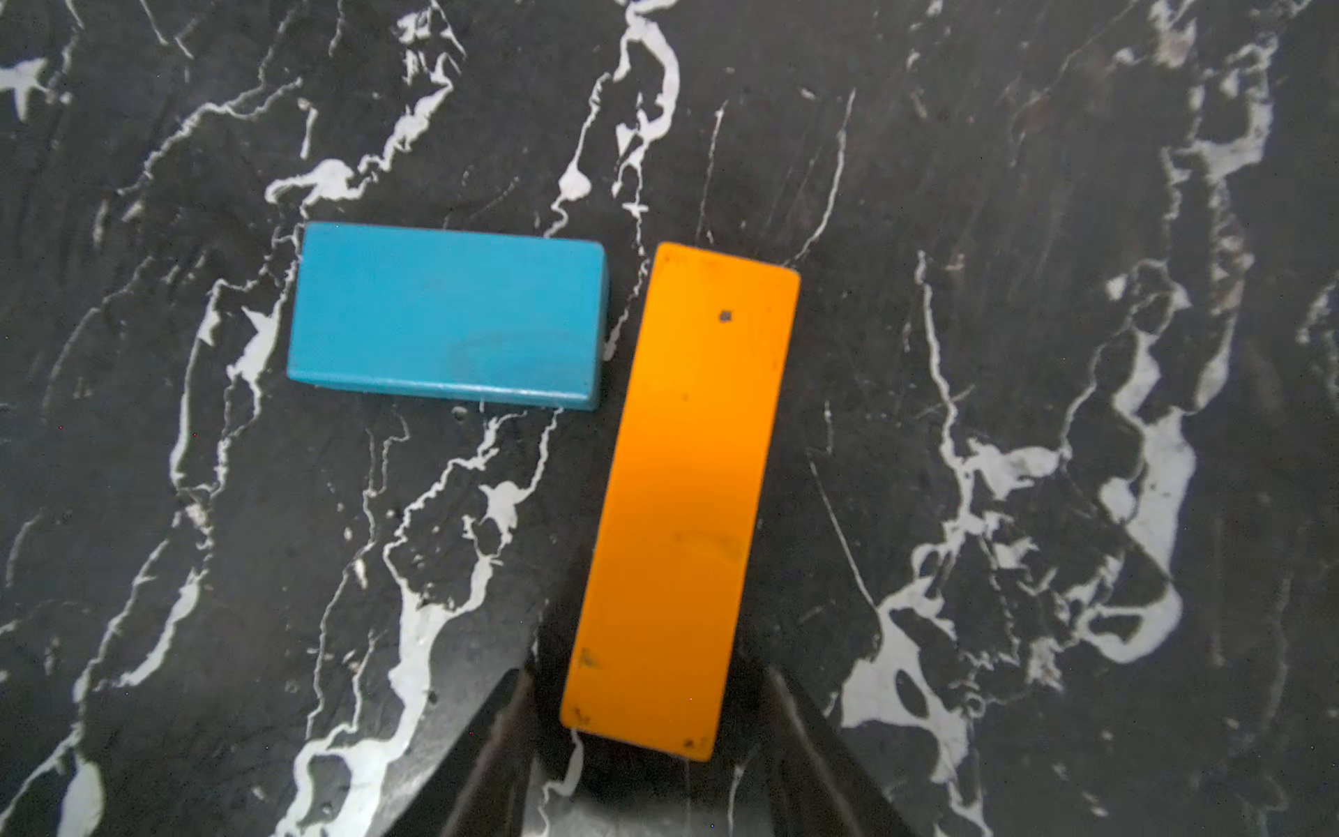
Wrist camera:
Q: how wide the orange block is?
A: Around 27 millimeters
